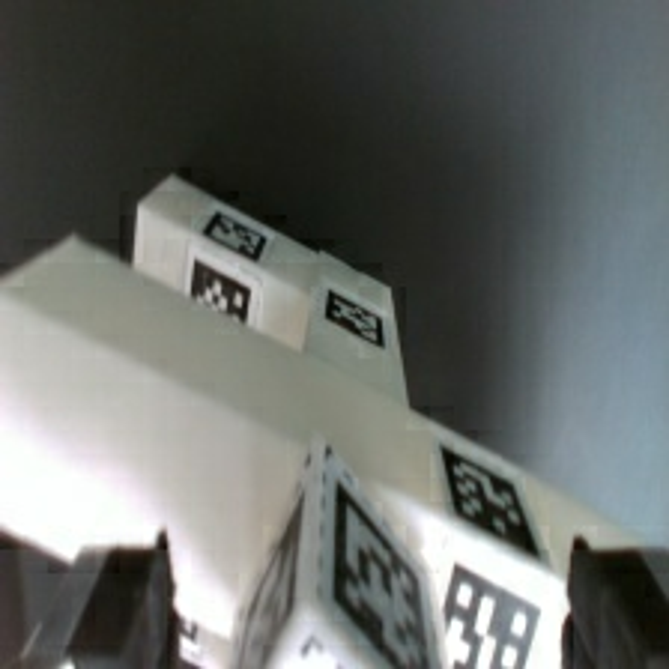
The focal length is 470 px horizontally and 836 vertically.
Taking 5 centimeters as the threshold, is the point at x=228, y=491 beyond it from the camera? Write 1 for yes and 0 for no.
1
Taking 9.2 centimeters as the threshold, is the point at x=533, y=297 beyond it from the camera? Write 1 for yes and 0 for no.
1
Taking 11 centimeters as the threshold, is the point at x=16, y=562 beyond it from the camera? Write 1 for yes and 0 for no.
1
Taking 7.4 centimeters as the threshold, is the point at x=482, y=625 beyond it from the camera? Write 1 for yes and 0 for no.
1
